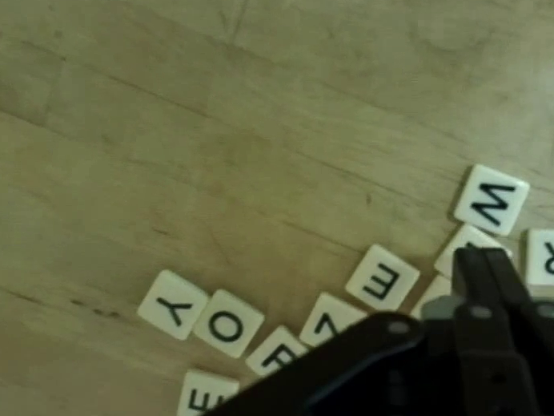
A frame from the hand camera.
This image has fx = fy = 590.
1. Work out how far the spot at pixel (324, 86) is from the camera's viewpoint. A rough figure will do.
Depth: 185 millimetres.
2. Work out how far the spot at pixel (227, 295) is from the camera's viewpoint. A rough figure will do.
Depth: 202 millimetres.
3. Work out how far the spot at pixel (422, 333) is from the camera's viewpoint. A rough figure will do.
Depth: 116 millimetres.
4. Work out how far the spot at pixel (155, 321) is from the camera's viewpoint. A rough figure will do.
Depth: 207 millimetres.
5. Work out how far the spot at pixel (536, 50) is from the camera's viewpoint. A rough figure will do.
Depth: 170 millimetres.
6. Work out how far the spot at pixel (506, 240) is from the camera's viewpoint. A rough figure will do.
Depth: 183 millimetres.
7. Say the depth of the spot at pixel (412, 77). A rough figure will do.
The depth is 179 millimetres.
